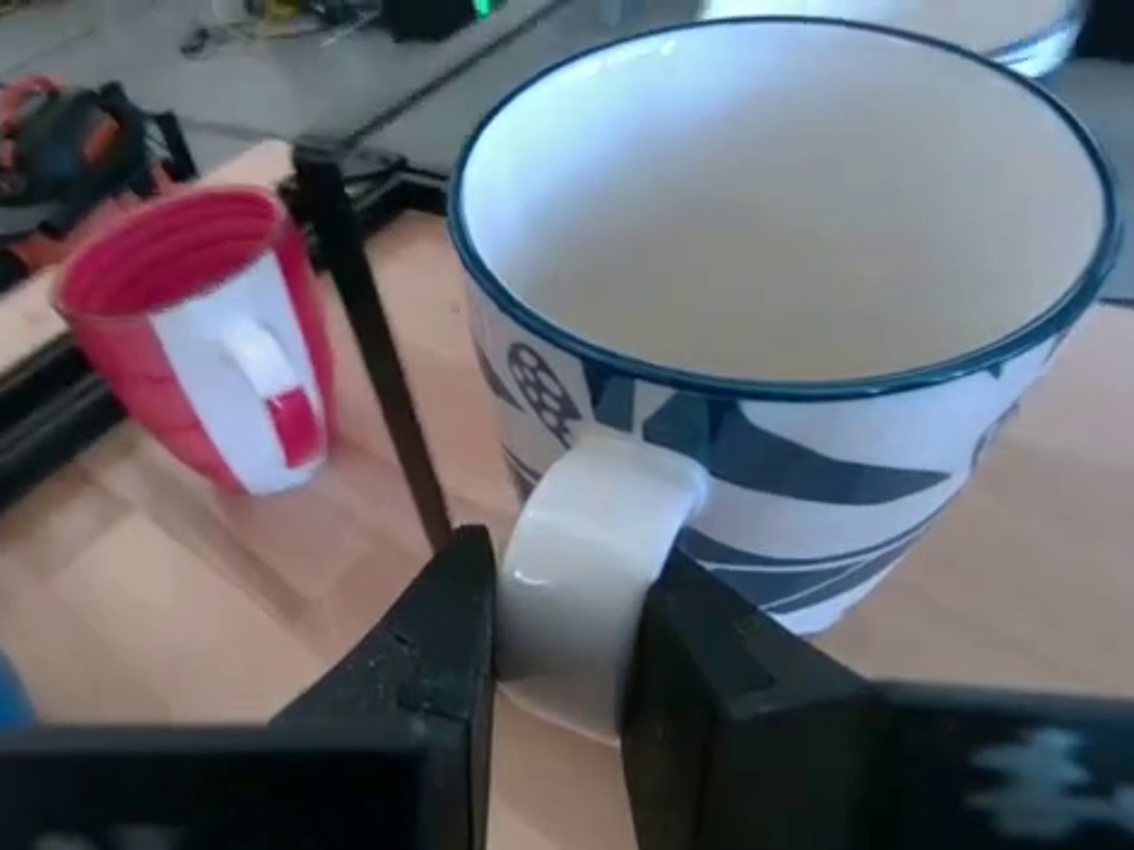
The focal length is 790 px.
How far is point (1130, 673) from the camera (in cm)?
18.3
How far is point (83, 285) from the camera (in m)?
0.291
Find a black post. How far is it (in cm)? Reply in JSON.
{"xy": [319, 160], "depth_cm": 12.6}
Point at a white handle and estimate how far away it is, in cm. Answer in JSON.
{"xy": [617, 494], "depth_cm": 9.5}
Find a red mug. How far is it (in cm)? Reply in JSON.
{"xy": [162, 347], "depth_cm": 25.5}
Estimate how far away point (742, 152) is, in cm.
13.6
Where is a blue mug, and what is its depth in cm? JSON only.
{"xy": [783, 208], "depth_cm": 13.4}
